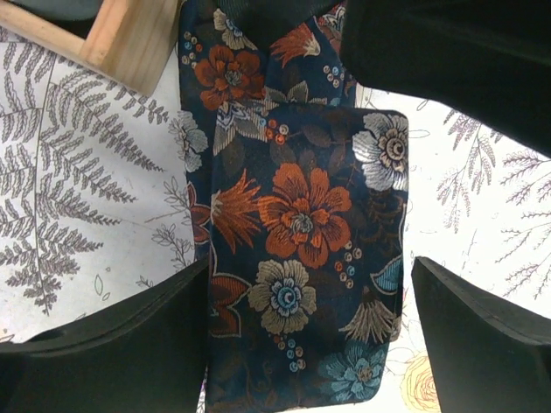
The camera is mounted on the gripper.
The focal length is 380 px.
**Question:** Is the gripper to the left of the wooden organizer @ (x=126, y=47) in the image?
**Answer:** no

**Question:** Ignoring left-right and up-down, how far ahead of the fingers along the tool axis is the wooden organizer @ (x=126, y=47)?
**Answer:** ~3.8 centimeters

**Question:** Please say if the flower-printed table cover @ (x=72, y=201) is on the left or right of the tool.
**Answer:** left

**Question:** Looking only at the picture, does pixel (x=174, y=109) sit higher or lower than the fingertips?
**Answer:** higher

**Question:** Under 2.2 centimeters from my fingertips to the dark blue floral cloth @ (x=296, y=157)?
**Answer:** no

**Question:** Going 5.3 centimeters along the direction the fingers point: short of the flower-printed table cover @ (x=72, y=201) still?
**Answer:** no

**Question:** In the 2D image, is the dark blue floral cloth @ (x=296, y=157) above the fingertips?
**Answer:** yes

